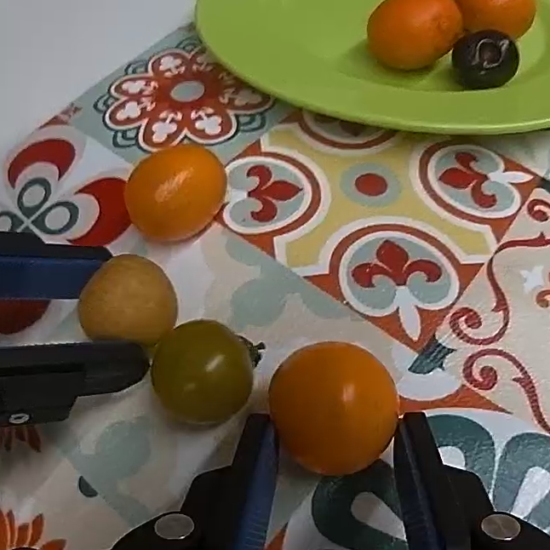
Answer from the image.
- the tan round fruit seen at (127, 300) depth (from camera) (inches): 5.1
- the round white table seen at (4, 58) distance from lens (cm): 25.1
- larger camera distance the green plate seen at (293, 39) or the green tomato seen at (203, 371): green plate
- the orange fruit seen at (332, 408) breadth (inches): 1.1
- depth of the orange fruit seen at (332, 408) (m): 0.108
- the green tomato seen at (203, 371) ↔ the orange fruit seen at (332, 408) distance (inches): 1.5
